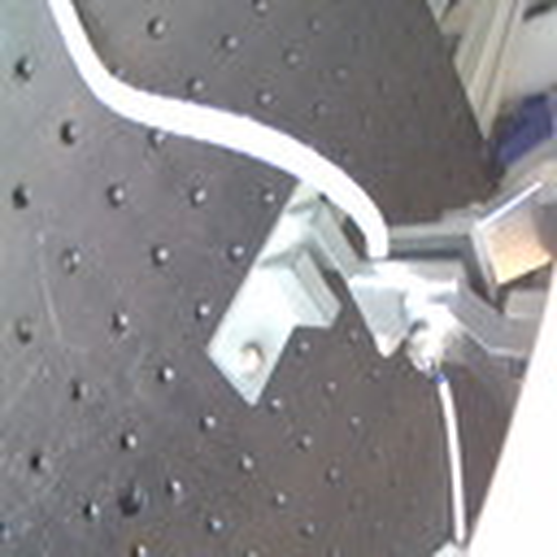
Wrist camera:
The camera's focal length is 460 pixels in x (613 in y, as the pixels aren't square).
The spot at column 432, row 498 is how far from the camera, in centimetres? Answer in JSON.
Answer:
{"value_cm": 28.7}
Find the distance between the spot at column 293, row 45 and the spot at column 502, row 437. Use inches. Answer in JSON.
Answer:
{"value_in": 11.7}
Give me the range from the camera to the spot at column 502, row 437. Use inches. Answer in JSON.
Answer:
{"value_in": 13.8}
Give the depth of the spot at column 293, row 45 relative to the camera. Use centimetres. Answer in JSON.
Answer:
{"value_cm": 21.5}
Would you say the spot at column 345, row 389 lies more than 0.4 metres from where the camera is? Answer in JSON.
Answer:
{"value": false}
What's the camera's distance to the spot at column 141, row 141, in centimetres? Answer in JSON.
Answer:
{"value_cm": 16.9}
